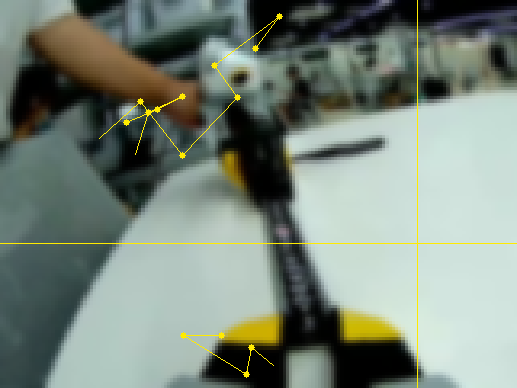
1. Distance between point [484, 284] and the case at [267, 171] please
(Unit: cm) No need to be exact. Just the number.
22
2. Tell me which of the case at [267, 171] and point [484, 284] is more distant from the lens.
case at [267, 171]
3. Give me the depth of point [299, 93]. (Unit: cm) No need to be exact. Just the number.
456
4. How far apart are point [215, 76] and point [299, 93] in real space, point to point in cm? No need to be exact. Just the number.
462
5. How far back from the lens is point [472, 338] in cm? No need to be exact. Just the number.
8
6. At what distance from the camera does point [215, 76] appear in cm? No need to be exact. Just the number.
32
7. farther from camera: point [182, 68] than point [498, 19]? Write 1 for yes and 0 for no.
0
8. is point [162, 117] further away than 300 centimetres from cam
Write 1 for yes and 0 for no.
0
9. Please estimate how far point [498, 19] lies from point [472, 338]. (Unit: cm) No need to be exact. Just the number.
729
